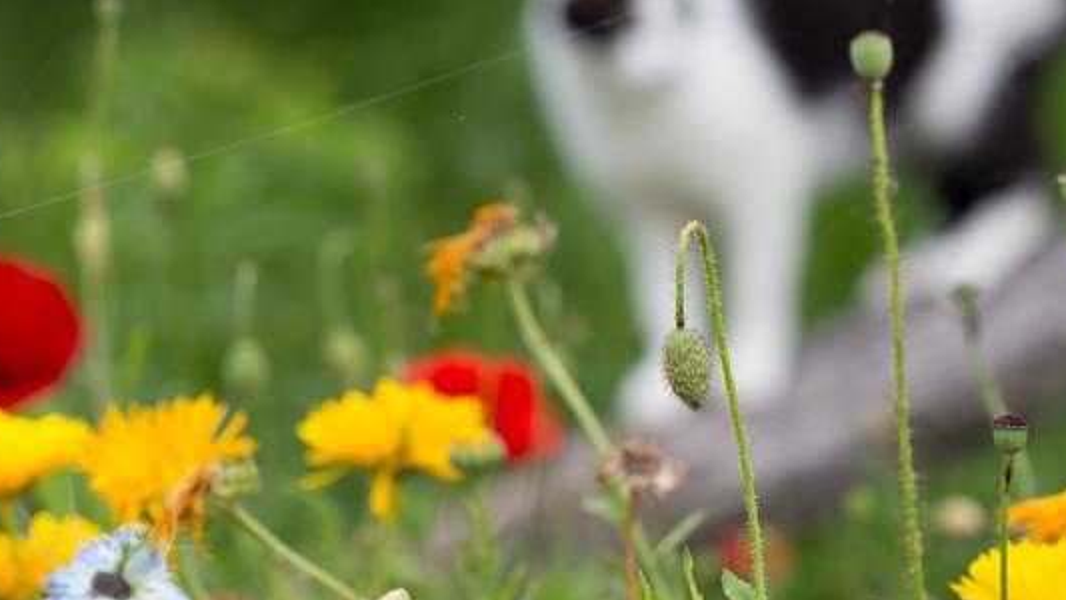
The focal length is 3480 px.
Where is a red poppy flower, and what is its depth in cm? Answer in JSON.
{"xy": [495, 397], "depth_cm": 128.9}
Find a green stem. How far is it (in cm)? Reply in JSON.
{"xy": [911, 495], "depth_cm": 84.3}
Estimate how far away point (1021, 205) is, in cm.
183.2
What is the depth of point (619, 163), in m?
1.792
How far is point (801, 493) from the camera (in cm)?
176.8
